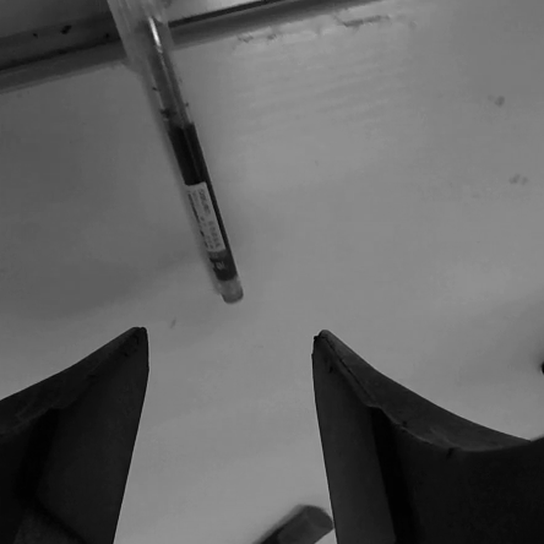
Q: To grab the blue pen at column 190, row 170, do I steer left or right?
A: The blue pen at column 190, row 170? left.
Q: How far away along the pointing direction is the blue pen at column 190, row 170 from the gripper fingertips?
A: About 5.5 cm.
